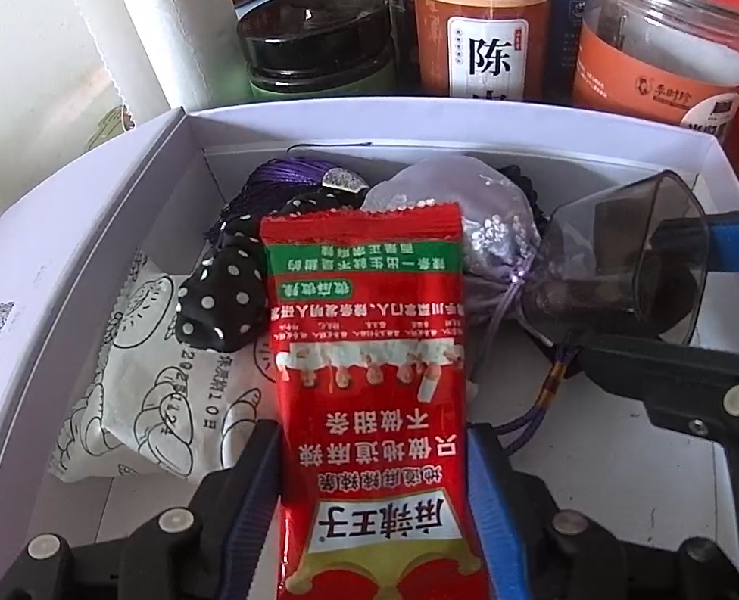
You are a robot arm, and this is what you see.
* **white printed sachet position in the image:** (x=173, y=394)
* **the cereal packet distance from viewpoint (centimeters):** not visible
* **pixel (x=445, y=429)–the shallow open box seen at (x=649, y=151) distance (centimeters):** 13.1
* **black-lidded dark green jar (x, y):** (x=316, y=41)
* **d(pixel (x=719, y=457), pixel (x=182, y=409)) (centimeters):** 17.6
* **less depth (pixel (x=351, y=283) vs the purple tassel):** pixel (x=351, y=283)
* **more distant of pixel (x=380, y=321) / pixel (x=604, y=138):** pixel (x=604, y=138)
